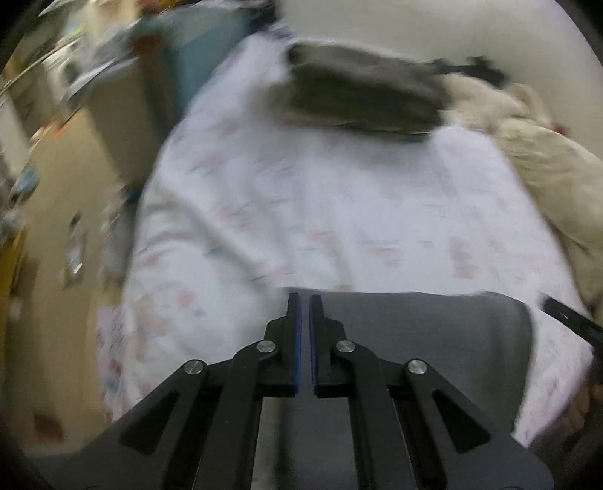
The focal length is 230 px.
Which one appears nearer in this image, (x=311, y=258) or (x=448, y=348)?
(x=448, y=348)

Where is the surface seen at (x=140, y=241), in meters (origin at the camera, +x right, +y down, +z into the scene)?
(-0.179, -0.002, 0.212)

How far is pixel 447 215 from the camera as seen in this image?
0.327 m

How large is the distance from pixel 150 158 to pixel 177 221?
533 millimetres

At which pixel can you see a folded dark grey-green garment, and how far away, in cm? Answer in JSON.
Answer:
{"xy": [362, 94], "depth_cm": 30.2}

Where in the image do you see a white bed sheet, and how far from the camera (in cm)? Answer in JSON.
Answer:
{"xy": [302, 196], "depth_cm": 28.7}

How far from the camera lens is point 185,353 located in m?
0.165

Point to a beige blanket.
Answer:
[547,162]

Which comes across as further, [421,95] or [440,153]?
[440,153]

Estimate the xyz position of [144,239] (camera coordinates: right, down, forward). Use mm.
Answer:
(-173, -3, 212)

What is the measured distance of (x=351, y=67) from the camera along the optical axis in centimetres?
27.6

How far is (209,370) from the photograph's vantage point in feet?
0.215

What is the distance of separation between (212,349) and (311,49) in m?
0.423

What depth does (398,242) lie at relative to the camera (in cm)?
28.1

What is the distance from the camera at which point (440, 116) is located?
331 mm

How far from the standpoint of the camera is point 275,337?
8.6cm

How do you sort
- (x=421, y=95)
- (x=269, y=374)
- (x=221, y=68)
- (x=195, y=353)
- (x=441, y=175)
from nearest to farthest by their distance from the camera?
1. (x=269, y=374)
2. (x=195, y=353)
3. (x=421, y=95)
4. (x=441, y=175)
5. (x=221, y=68)

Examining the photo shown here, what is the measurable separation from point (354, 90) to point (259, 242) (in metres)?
0.270

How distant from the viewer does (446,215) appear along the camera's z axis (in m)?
0.326

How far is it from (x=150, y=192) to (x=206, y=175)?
0.078 metres
